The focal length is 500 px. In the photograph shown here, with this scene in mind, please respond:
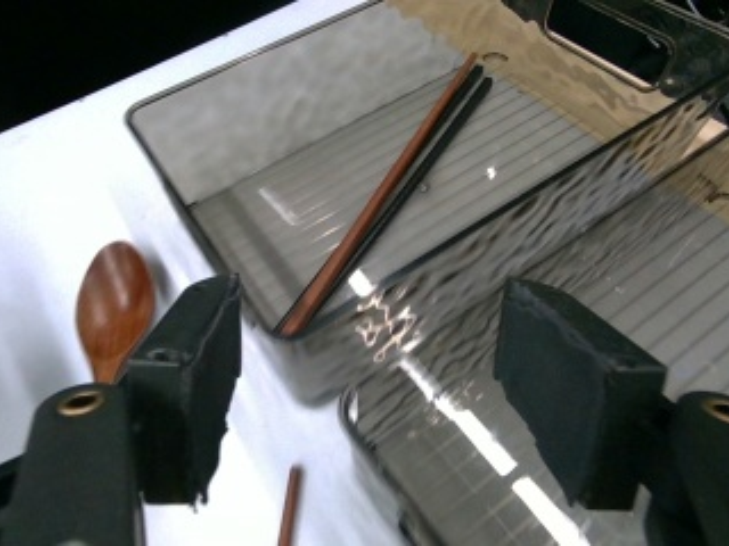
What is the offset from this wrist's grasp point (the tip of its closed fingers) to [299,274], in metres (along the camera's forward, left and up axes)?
(0.154, 0.034, 0.008)

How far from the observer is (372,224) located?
278 millimetres

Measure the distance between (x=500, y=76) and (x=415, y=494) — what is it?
0.28m

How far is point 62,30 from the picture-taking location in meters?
0.38

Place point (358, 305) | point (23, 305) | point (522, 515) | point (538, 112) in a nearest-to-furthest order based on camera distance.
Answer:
1. point (358, 305)
2. point (522, 515)
3. point (23, 305)
4. point (538, 112)

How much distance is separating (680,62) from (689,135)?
4.0 cm

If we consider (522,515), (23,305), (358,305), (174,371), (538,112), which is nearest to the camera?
(174,371)

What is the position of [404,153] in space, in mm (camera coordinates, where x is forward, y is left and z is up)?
(301, -23, 72)

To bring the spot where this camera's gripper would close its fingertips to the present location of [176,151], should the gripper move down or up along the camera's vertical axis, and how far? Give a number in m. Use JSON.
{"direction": "up", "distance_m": 0.076}

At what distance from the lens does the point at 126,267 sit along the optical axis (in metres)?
0.25

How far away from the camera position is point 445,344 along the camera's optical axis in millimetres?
183

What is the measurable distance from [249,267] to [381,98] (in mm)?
149

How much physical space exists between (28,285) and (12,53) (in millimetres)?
228

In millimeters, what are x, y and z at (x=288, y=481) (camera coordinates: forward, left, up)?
(209, 33, -89)

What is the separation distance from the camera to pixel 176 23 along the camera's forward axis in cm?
40.8

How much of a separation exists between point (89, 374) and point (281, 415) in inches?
4.01

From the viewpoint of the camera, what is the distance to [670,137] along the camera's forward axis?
0.25m

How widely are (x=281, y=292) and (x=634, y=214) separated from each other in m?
0.17

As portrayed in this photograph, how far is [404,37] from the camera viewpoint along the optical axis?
309 millimetres

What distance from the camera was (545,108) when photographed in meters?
0.33

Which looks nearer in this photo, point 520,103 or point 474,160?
point 474,160

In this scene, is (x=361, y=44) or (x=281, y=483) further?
(x=361, y=44)

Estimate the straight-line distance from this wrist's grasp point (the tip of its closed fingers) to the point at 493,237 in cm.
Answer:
10.2

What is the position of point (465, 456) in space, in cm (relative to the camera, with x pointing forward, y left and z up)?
(21.3, -4.2, -7.8)

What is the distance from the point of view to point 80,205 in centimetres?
29.9

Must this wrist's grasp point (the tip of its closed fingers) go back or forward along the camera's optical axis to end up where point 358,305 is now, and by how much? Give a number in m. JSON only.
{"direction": "forward", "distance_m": 0.056}
